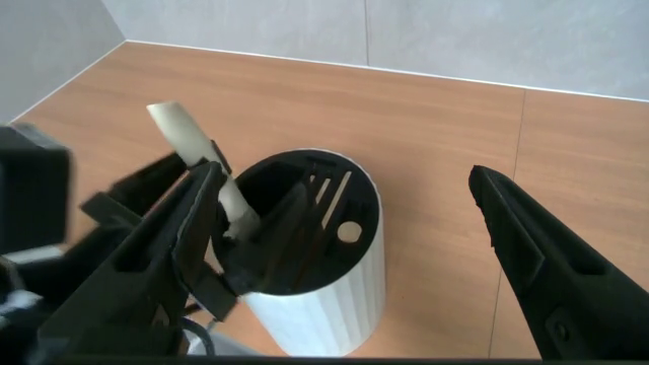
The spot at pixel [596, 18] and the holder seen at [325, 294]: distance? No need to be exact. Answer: The distance is about 25 in.
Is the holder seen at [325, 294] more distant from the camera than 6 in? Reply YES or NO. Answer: YES
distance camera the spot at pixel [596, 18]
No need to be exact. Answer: The camera is 21 in from the spot at pixel [596, 18].
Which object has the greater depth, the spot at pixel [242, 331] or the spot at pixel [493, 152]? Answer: The spot at pixel [493, 152], by depth.
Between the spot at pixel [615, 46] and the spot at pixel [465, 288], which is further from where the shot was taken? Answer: That's the spot at pixel [615, 46].
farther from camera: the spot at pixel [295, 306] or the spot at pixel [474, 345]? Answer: I'd go with the spot at pixel [474, 345].
